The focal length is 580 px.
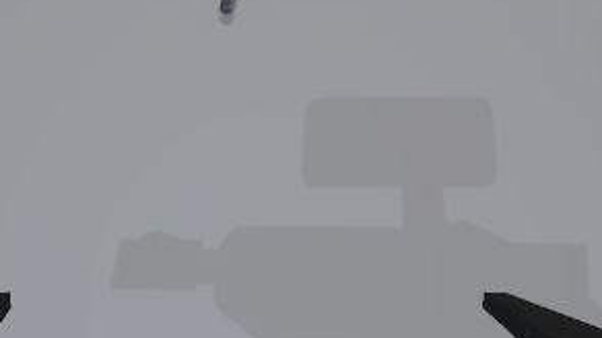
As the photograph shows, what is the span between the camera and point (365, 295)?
22.7 centimetres

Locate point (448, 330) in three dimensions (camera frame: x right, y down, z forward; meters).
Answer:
(0.053, 0.060, 0.227)

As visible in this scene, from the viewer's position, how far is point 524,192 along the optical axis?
0.826 feet

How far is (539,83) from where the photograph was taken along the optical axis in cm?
27.3

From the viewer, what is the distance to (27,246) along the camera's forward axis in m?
0.216

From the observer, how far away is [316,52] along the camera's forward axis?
0.872 ft

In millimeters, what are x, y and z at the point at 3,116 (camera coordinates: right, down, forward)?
(-130, -23, 235)

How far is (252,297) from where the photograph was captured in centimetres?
22.1

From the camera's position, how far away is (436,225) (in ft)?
0.793

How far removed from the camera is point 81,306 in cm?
21.1

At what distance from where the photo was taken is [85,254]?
0.218 metres
